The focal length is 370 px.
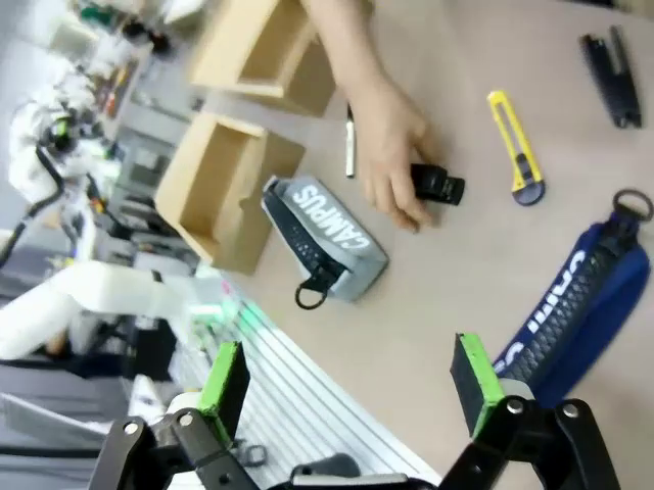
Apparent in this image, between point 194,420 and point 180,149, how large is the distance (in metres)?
0.818

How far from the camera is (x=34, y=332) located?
60.0 cm

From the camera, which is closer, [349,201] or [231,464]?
[231,464]

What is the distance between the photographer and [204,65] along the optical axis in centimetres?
70.8

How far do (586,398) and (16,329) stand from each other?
3.086 feet

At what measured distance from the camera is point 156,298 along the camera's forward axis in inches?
31.96

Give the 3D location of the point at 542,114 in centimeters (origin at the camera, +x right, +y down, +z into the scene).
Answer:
(24.3, -15.6, 35.1)

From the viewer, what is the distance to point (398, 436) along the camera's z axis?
0.410m

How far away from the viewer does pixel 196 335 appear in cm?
90.1

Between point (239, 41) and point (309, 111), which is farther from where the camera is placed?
point (239, 41)

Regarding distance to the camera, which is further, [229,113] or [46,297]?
[229,113]

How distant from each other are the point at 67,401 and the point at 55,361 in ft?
2.493

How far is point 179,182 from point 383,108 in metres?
0.532

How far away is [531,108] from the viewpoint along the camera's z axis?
360 mm

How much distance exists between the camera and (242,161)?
73.1cm

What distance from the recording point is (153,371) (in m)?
2.177

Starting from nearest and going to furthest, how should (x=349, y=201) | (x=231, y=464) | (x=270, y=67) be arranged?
(x=231, y=464) < (x=349, y=201) < (x=270, y=67)

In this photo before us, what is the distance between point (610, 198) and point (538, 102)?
0.140m

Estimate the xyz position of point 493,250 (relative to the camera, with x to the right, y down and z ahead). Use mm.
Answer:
(179, -2, 374)

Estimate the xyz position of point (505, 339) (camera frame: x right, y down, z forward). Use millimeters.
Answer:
(185, 90, 349)

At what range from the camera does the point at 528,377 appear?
0.243m

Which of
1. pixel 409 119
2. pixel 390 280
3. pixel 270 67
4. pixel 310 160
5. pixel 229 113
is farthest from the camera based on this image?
pixel 229 113

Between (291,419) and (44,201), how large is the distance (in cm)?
77.9
